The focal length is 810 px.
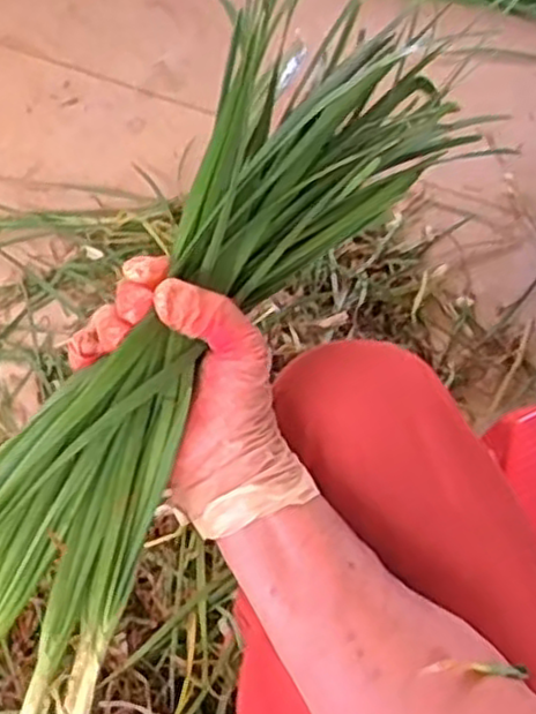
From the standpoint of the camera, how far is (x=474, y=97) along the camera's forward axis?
51.53 inches

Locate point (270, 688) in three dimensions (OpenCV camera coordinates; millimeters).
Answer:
(1, 191, 460)

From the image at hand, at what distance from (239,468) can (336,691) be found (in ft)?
0.383

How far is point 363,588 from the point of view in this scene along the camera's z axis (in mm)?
395

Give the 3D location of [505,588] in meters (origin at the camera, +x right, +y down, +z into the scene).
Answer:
(0.123, 0.122, 0.433)

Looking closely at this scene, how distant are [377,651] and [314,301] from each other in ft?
2.037

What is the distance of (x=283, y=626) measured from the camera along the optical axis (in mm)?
403

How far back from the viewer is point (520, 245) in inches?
43.65

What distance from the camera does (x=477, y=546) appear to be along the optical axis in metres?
0.434

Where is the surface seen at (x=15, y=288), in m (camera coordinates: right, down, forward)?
(-0.334, -0.090, 1.052)

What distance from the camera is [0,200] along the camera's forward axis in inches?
44.81

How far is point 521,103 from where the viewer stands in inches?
49.76

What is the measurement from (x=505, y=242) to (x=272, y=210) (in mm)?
738

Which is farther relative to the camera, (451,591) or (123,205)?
(123,205)

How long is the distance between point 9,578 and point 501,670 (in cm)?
23.5

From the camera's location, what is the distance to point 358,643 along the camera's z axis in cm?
38.3

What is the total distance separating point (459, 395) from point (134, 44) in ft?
2.645

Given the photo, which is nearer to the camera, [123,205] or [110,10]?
[123,205]

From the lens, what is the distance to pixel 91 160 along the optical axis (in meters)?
1.182

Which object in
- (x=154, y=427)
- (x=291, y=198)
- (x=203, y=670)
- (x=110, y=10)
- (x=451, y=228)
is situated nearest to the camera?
(x=154, y=427)

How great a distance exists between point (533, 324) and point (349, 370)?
2.096ft

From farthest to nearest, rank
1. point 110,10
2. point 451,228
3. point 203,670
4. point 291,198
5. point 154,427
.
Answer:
point 110,10 > point 451,228 > point 203,670 > point 291,198 > point 154,427

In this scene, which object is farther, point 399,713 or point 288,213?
point 288,213
